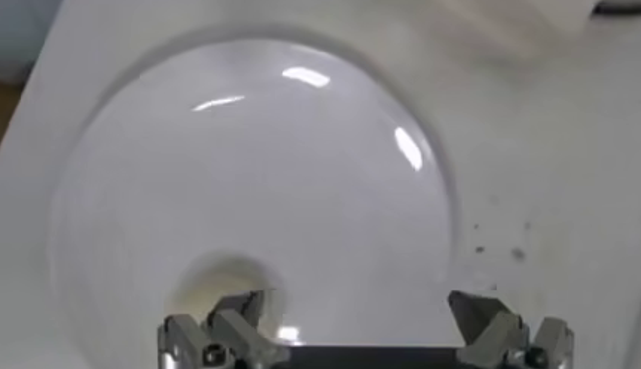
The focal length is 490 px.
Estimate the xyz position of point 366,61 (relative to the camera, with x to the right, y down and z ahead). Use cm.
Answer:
(4.1, -11.0, 43.6)

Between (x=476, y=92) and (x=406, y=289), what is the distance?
19.5cm

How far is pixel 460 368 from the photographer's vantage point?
0.15 m

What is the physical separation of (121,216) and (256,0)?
211 millimetres

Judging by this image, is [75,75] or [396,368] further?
[75,75]

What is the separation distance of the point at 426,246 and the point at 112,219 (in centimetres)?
26.2

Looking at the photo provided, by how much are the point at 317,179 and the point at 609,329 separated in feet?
1.09

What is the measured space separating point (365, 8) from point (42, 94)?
27.7cm

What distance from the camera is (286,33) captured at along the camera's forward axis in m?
0.42

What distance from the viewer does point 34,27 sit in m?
0.87

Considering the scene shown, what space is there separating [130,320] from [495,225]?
33.2cm

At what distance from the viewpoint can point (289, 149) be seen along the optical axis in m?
0.41

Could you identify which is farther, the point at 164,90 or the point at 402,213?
the point at 402,213

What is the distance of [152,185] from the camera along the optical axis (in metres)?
0.39

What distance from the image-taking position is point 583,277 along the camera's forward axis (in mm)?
473

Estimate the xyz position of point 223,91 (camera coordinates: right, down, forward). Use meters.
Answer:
(-0.078, -0.075, 0.398)

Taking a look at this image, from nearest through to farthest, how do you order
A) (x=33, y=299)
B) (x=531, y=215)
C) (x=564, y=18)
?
(x=564, y=18)
(x=33, y=299)
(x=531, y=215)

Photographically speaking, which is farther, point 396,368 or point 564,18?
point 564,18

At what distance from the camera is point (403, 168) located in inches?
16.73

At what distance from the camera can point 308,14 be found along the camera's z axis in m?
0.43

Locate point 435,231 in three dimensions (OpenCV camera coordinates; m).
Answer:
(0.102, 0.042, 0.431)

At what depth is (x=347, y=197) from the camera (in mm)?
424

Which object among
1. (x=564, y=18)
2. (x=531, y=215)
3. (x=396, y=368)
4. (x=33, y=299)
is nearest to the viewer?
(x=396, y=368)
